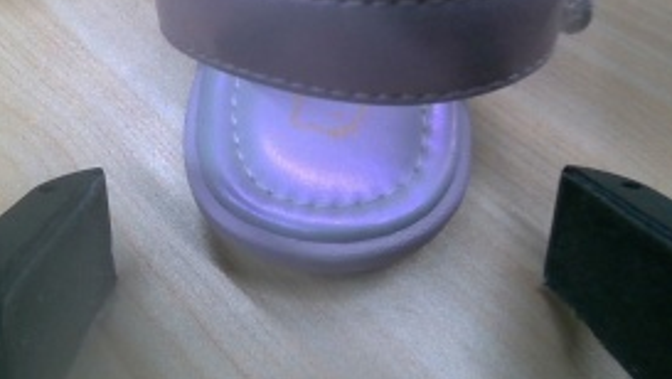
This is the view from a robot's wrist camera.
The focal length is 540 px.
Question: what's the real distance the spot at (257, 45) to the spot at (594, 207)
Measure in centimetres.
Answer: 5.4 centimetres or so.

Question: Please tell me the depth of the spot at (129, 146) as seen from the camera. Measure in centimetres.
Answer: It's about 11.1 centimetres away.

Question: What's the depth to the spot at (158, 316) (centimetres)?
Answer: The camera is 9.6 centimetres from the spot at (158, 316).

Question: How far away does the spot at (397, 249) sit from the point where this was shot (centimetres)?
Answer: 9.2 centimetres from the camera.

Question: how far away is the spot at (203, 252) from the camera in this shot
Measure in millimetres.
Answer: 102 millimetres, roughly.

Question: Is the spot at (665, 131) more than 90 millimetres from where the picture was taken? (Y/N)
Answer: Y

